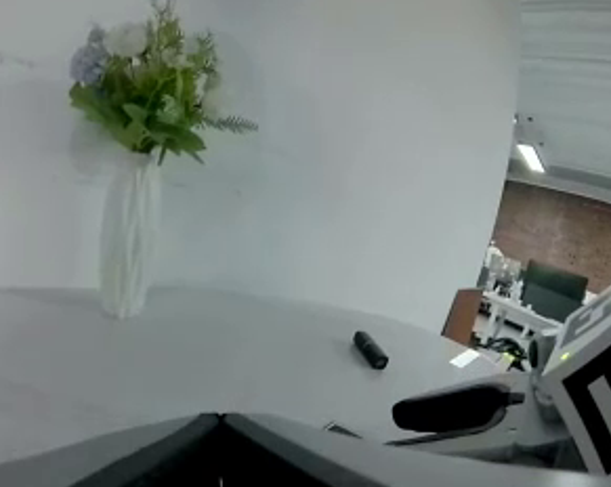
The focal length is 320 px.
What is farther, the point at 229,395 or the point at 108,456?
the point at 229,395

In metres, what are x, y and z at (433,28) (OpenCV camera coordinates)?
(0.401, -0.620, 0.851)

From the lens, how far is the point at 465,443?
0.498 ft

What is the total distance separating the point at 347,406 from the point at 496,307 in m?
3.579

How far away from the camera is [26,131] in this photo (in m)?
0.289

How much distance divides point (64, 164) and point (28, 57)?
0.499 ft

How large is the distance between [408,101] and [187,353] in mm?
813

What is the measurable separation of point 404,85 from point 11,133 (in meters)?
0.851

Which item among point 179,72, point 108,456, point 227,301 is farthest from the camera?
point 227,301

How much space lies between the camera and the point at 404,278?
1036 mm

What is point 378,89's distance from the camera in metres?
0.731

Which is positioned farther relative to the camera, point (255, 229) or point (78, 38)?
point (255, 229)

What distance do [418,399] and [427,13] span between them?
3.287 feet

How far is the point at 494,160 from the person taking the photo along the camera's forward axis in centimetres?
140.1

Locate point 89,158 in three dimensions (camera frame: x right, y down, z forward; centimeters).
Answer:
(-28.6, -12.3, 35.6)

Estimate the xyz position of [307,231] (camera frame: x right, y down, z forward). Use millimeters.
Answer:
(5, -25, 676)

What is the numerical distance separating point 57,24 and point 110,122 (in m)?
0.181

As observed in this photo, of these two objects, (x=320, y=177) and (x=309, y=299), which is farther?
(x=309, y=299)

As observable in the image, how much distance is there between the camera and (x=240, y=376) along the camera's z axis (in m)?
0.314

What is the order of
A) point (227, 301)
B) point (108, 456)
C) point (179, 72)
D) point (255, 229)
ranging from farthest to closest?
point (255, 229)
point (227, 301)
point (179, 72)
point (108, 456)

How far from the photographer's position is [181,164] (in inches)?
17.94

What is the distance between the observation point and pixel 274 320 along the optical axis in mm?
491

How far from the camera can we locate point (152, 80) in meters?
0.285
